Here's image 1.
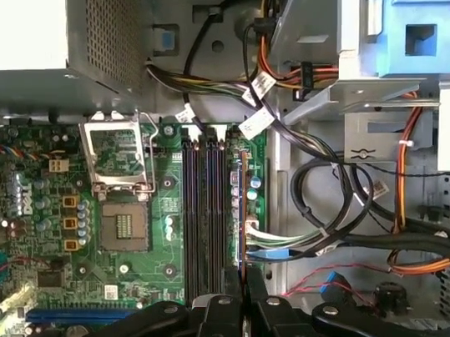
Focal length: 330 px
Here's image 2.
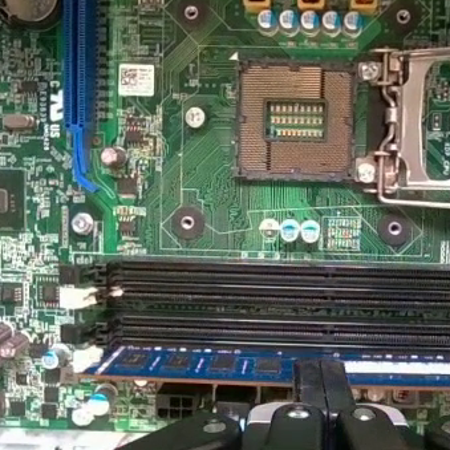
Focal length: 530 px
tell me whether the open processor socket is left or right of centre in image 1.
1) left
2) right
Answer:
1
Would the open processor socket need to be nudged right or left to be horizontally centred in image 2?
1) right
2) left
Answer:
2
